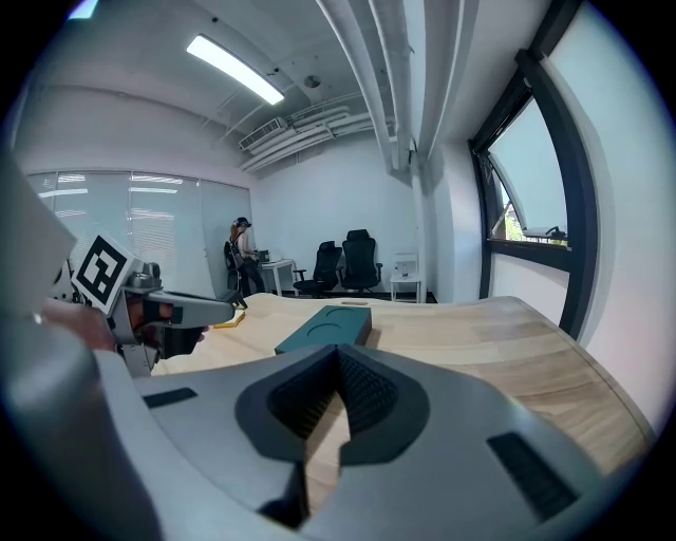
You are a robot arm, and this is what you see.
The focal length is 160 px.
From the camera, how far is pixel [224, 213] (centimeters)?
251.6 centimeters
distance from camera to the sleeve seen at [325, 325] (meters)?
0.384 meters
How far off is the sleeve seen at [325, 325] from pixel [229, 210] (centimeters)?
325.7 centimeters
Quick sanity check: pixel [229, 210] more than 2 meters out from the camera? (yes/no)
yes
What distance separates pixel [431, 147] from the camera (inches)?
54.9 inches
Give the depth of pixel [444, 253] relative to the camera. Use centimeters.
155.4 centimeters
